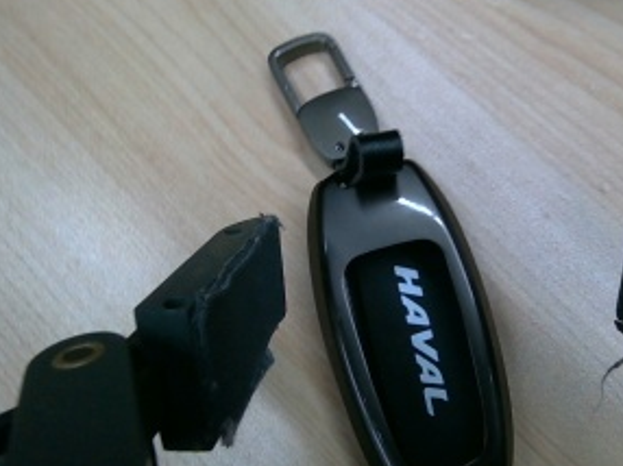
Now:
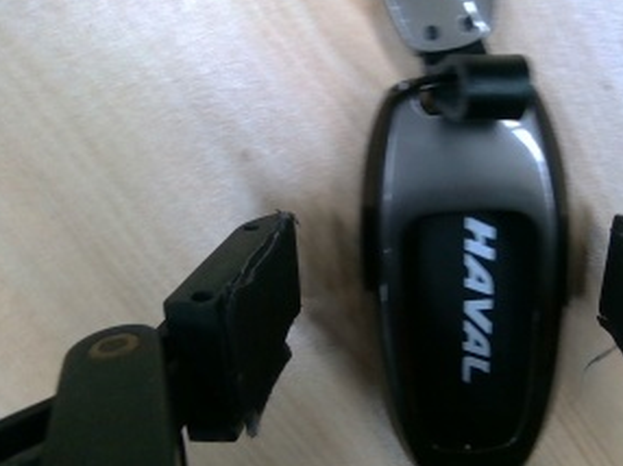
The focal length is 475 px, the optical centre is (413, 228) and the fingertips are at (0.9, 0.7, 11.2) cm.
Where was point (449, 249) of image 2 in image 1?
[386, 292]
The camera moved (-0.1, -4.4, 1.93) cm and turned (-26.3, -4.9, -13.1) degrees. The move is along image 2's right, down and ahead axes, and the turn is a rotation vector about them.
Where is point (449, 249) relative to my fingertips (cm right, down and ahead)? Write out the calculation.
In image 1: (386, 292)
Lens distortion: small
With the camera's turn undone = (386, 292) rotated by (26.3, 4.9, 13.1) degrees = (438, 66)
Disparity in y = 66 - 249 = -183 px
Pixels from centre = 66 - 228 = -162 px
Depth = (focal length * move down - pixels from centre * move ahead) / disparity = (475 * (-4.4) - (-162) * 1.93) / (-183) = (-2090 - (-312.66)) / (-183) = -1777.34 / (-183) = 9.7 cm
Right of the camera = (x - centre x) * depth / focal length = (449 - 413) * 9.7 / 475 = 0.7 cm
Down from the camera = (y - centre y) * depth / focal length = (249 - 228) * 9.7 / 475 = 0.4 cm
Offset = (right, down, depth) - fingertips = (0.7, 0.4, 9.7) - (0.9, 0.7, 11.2) = (-0.2, -0.3, -1.5) cm
Between the fingers? yes
